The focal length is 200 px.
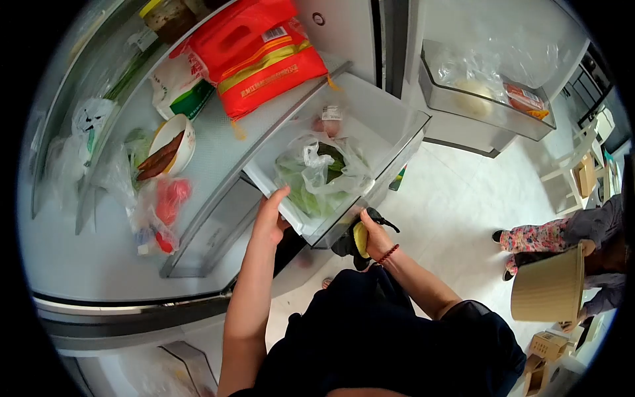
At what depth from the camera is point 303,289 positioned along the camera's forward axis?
1362 millimetres

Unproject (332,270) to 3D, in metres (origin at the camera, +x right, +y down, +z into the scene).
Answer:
(0.044, 0.538, 1.479)

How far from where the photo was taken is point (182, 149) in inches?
14.94

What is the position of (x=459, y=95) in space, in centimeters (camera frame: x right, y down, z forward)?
(21.8, -17.0, 25.0)

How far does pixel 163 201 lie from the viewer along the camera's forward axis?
0.34m

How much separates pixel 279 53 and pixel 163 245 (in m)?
0.48

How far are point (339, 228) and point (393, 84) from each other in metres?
0.36

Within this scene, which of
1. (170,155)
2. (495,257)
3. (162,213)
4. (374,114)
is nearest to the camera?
(162,213)

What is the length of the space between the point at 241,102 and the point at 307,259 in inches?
47.40

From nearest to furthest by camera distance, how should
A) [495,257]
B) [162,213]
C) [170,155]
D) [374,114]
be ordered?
[162,213] → [170,155] → [374,114] → [495,257]

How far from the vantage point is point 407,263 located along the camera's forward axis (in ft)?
1.35

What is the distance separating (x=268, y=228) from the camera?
358 mm

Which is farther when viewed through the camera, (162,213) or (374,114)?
(374,114)

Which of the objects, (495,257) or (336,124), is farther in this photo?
(495,257)

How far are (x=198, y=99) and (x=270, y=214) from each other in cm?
41.3

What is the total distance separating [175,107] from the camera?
1.353 feet

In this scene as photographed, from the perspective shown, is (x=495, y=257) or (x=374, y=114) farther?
(x=495, y=257)

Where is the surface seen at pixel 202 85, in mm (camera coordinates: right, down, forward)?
(-348, -320, 429)

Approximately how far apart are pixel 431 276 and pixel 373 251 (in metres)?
0.15

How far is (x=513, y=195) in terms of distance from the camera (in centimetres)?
124.7

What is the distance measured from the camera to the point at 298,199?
0.51 m

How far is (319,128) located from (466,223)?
4.353 ft

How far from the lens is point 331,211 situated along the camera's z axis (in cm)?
47.2
